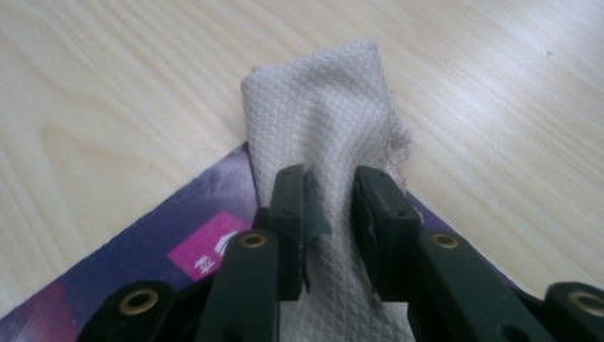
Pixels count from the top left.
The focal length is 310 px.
Depth of the surface at (x=564, y=46) minus depth of the surface at (x=208, y=174)? 7.4 centimeters farther.
Depth of the surface at (x=581, y=211) minus depth of the surface at (x=308, y=187)? 4.7 centimeters farther.
Can you tell how far the surface at (x=344, y=67) is from the camera? Around 10.2 centimeters.
Less than 3 centimeters from the camera: is that where the surface at (x=409, y=280) is? Return a boolean. False
How far from the surface at (x=308, y=187) is the surface at (x=352, y=261)? I get 2.4 centimeters.
